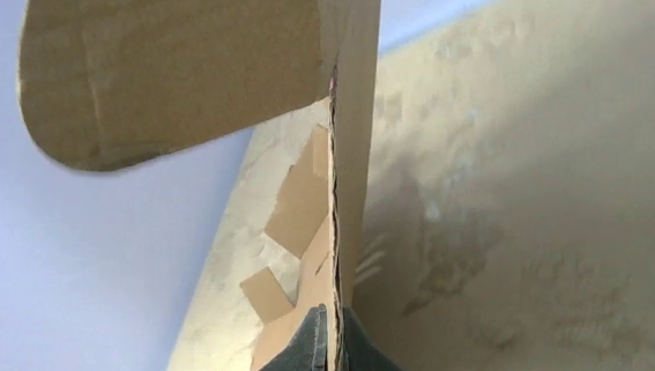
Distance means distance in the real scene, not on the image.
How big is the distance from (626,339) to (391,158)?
31.5 centimetres

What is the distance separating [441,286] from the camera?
411 mm

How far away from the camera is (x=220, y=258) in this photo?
0.84 metres

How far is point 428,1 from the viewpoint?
0.61 m

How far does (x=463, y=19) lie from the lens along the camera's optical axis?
55.3cm

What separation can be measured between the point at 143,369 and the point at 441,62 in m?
0.67

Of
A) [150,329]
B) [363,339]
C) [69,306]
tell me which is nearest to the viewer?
[363,339]

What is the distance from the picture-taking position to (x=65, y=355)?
0.76 metres

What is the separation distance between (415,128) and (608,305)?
28.6 centimetres

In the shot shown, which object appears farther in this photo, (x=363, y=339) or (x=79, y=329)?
(x=79, y=329)

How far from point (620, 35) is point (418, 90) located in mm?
223

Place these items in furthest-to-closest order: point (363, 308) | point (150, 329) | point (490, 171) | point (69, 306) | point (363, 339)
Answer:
point (150, 329)
point (69, 306)
point (363, 308)
point (490, 171)
point (363, 339)

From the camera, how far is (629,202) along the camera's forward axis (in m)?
0.31

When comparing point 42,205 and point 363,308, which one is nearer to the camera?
point 363,308

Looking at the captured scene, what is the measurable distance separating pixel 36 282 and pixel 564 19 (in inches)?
30.73

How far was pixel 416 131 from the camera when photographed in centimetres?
53.4

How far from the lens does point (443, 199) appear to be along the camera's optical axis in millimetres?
456

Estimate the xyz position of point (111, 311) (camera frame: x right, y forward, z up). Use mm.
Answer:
(-351, 811, -205)

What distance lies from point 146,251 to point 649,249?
0.76 m

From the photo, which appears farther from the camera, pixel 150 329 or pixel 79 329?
pixel 150 329

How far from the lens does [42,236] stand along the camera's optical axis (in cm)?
77.6

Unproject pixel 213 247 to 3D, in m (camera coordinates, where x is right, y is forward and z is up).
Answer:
(-0.202, 0.887, -0.111)

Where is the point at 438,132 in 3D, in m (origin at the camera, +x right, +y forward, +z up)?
(0.111, 0.502, 0.053)
